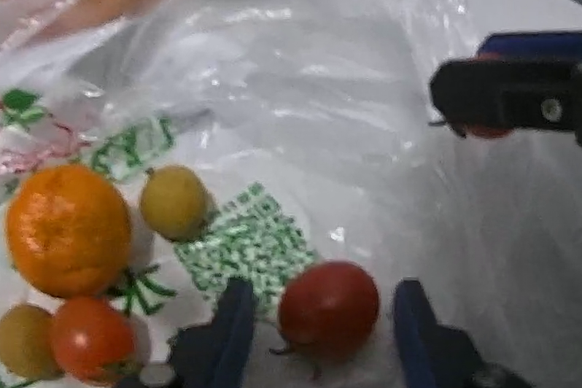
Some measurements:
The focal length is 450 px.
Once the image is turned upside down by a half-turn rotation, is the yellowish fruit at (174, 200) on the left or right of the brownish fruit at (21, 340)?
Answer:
left
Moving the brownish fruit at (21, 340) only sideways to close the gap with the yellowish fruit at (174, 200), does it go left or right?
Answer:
right
